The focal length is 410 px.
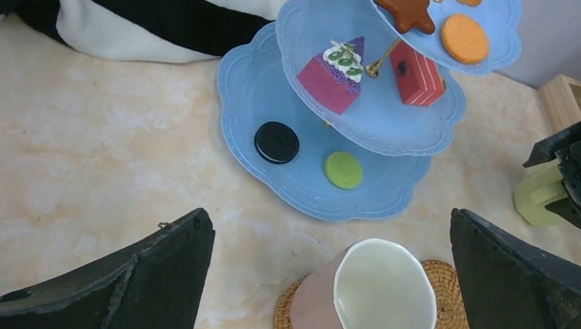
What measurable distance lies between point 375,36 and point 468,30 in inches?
5.05

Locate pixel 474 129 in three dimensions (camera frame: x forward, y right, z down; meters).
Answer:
(0.581, 0.271, -0.052)

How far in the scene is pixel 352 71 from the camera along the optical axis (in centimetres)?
32.9

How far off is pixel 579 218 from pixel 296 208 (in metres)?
0.289

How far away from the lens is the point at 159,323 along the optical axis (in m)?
0.107

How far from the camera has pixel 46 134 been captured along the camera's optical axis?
1.200 ft

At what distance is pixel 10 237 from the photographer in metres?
0.322

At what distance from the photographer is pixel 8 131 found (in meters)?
0.356

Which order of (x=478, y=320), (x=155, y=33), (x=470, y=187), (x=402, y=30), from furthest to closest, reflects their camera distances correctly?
(x=470, y=187) > (x=155, y=33) > (x=402, y=30) > (x=478, y=320)

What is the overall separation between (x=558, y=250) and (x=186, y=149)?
1.642 ft

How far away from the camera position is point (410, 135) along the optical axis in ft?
1.223

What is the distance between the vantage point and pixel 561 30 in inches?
24.58

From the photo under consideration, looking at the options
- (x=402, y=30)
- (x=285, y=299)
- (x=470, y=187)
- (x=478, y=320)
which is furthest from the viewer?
(x=470, y=187)

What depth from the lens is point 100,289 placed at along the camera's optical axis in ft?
0.273

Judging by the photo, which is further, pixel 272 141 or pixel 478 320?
pixel 272 141

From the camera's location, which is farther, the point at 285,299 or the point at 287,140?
the point at 287,140

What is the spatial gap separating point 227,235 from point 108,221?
98 millimetres

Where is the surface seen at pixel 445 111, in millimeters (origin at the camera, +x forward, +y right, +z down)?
(400, 155, -54)

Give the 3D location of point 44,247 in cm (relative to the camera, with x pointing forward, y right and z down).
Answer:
(32.7, -18.5, 6.3)

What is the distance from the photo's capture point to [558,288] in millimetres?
74

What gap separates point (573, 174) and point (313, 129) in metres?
0.271

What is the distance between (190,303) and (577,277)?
0.105 metres

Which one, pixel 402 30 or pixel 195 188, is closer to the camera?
pixel 402 30
